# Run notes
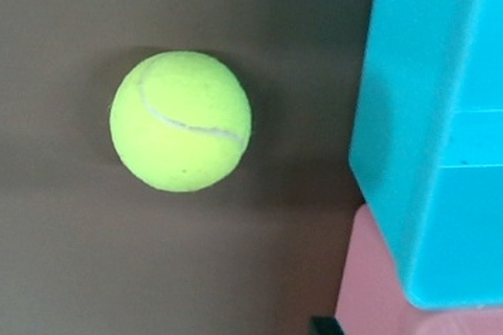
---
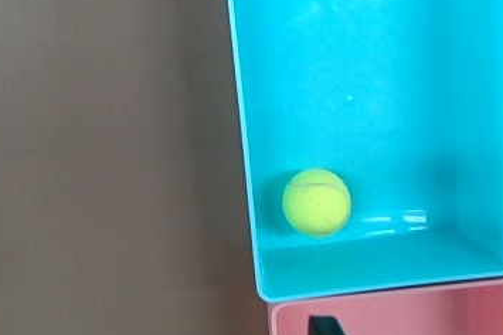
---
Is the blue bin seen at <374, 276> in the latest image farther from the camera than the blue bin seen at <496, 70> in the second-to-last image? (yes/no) yes
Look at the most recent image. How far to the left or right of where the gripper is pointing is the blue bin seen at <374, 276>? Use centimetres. 18.3 cm to the right
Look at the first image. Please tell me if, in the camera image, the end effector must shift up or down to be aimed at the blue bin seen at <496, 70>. up
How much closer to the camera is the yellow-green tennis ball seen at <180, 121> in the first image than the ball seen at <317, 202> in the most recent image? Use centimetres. 26.6 cm
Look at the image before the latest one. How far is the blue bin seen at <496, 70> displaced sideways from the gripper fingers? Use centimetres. 18.6 cm to the right
